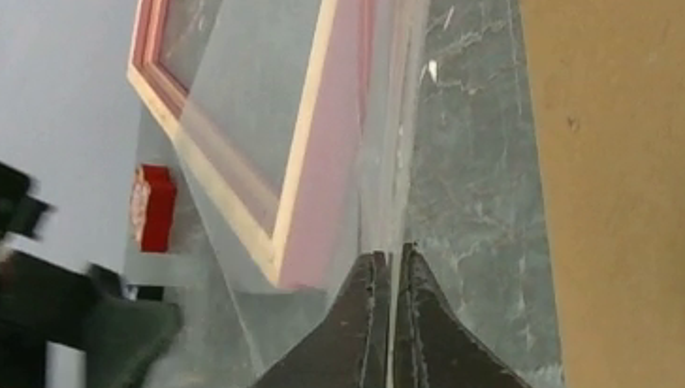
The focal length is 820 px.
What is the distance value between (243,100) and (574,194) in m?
0.289

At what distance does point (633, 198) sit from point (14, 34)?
0.707 meters

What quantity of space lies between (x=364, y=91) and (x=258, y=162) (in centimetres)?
12.4

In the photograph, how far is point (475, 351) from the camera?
0.096 meters

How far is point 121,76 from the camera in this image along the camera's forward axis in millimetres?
795

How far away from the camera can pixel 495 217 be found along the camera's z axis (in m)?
0.222

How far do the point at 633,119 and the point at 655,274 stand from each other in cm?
3.4

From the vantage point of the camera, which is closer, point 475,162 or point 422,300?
point 422,300

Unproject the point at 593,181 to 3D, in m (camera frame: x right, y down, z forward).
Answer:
(0.057, -0.003, 0.181)

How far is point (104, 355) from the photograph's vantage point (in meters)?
0.398

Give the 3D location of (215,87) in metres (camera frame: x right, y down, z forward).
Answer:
(-0.078, -0.066, 0.510)

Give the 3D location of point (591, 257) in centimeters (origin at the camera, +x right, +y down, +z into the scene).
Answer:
(5.6, 1.4, 18.0)

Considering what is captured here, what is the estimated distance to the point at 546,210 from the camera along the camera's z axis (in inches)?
7.78

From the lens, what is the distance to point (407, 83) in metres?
0.278

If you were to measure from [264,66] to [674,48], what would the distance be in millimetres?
287

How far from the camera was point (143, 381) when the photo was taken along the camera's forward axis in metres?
0.371

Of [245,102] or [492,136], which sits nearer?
[492,136]

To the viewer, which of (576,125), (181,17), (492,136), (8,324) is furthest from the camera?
(181,17)

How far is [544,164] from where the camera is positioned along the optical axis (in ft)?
0.653

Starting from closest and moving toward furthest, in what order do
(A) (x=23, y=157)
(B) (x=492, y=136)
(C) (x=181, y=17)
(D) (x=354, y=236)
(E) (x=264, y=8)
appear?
(B) (x=492, y=136) < (D) (x=354, y=236) < (E) (x=264, y=8) < (C) (x=181, y=17) < (A) (x=23, y=157)

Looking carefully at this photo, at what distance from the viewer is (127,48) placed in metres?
0.793

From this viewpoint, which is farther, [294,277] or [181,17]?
[181,17]

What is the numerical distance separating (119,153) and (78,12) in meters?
0.137
